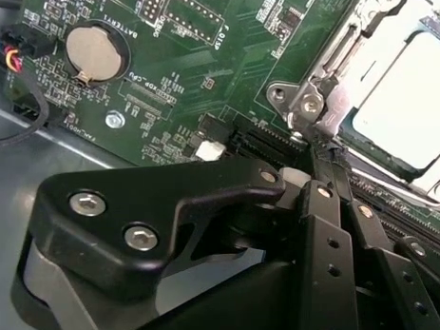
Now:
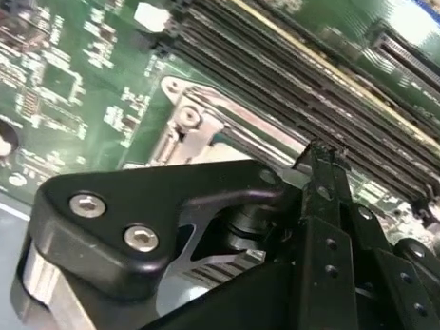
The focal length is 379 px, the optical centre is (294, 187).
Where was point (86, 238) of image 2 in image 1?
on the gripper
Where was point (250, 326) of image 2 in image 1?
on the gripper
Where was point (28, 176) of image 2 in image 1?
[128, 114]
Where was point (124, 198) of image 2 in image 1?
on the gripper
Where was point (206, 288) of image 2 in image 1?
hidden
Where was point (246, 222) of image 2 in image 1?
moved
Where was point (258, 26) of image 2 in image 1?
out of view
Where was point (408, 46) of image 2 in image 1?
out of view
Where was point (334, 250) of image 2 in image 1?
on the gripper
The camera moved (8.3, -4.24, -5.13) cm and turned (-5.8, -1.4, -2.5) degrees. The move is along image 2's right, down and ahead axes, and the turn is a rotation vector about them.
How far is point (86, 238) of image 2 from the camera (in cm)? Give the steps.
Match in image 1: it moves with the camera, so can't triangulate
Depth by eye ≈ 6.5 cm
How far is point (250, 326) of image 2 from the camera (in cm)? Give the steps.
Match in image 1: it moves with the camera, so can't triangulate
Depth by eye ≈ 6.8 cm
